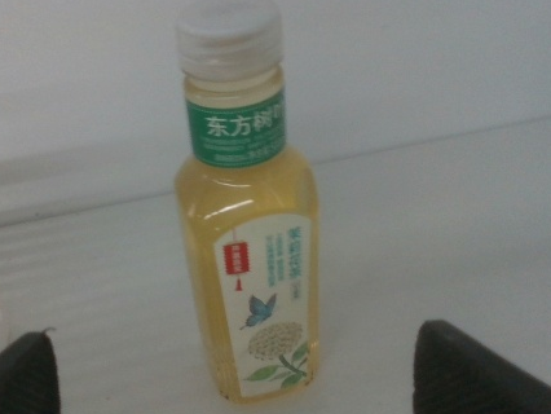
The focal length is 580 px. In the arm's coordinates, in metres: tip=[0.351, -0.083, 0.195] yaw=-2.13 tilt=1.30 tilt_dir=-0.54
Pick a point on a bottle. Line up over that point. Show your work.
Bottle: pixel (246, 189)
Where the gripper would land: below the image
Offset right in the image ~ 0.006 m
Offset up in the image ~ 0.122 m
Image right, in the arm's axes = (cos(yaw), sin(yaw)) = (cos(-2.13), sin(-2.13)) = (-0.531, -0.848)
Image up, in the arm's axes = (-sin(yaw), cos(yaw)) = (0.848, -0.531)
Move = offset right * image right + offset up * image up = 0.006 * (-0.531, -0.848) + 0.122 * (0.848, -0.531) = (0.100, -0.070) m
Target = tip + move = (0.351, -0.083) + (0.100, -0.070) = (0.451, -0.153) m
Distance to move = sqrt(0.100**2 + (-0.070)**2) = 0.122 m
Lined up to begin with (within 0.02 m)? 0.122 >= 0.02, so no
